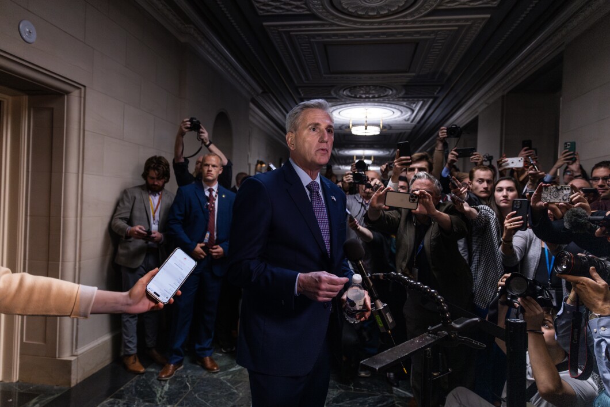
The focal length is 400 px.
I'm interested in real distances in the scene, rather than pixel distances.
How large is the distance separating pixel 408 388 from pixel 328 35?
4.21 m

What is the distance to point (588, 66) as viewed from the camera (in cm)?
421

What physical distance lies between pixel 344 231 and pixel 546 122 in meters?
6.27

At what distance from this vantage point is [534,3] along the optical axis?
4.20 metres

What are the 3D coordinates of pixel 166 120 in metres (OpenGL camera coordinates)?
(-1.53, 0.91, -4.36)

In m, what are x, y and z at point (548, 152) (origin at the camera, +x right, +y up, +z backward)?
(3.98, 0.84, -6.46)

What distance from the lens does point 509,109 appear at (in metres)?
6.52

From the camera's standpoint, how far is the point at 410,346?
0.98 meters

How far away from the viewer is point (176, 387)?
2.84 meters

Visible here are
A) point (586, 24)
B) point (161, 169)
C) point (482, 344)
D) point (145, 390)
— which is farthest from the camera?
point (586, 24)

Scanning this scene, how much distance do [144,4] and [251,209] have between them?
334 centimetres

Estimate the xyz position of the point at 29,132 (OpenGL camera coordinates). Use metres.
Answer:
(-2.00, 0.52, -2.87)

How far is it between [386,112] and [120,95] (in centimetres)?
700

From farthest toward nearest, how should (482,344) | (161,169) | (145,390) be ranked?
(161,169) > (145,390) > (482,344)

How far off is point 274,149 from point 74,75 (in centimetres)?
881

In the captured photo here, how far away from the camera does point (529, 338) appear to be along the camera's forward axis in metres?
1.33

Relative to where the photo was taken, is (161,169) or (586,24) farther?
(586,24)

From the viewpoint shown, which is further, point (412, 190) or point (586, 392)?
point (412, 190)

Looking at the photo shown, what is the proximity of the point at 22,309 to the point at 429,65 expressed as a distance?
628 centimetres

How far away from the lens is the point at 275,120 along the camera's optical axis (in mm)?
9828

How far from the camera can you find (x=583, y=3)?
407cm

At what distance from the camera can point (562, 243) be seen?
2.09 meters

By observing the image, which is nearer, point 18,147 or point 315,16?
point 18,147
